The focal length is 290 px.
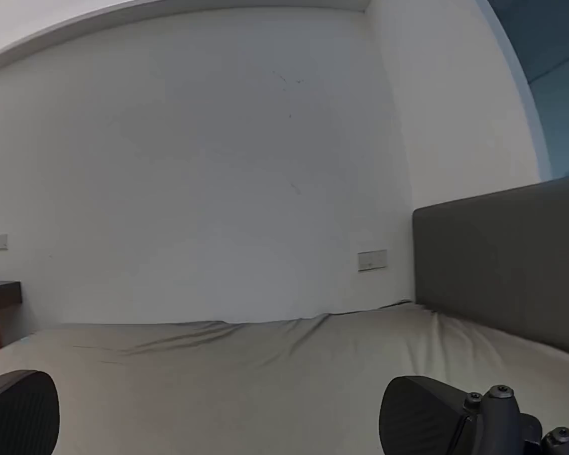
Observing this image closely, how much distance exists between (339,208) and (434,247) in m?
0.520

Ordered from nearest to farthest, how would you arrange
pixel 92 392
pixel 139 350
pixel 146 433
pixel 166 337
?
pixel 146 433 < pixel 92 392 < pixel 139 350 < pixel 166 337

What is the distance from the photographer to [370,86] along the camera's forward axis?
155.4 cm

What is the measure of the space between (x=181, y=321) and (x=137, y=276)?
0.320 metres

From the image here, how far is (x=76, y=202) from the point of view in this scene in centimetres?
124.6

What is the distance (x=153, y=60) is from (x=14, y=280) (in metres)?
1.583

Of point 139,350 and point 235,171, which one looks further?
point 235,171

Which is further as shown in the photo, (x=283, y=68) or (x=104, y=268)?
(x=283, y=68)

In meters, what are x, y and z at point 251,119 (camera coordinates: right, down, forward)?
(-0.155, -0.565, 1.429)

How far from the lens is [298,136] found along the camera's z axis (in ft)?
4.796

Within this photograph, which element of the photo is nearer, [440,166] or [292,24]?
[440,166]

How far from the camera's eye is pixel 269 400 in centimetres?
63.5

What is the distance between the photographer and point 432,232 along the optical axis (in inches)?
51.69

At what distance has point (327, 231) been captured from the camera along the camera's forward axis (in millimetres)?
1457

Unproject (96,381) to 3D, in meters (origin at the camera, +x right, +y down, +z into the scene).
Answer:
(-0.541, 0.472, 0.643)

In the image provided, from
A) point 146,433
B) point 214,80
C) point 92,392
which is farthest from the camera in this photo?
point 214,80

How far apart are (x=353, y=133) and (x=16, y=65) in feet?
7.712

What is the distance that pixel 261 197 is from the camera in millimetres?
1413

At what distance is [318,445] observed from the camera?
0.455m

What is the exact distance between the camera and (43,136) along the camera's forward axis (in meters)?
1.220

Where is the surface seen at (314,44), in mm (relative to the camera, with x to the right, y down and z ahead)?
(228, -1093, 1519)

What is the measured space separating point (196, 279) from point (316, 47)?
1.497 meters

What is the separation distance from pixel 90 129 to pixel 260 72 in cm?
101.8
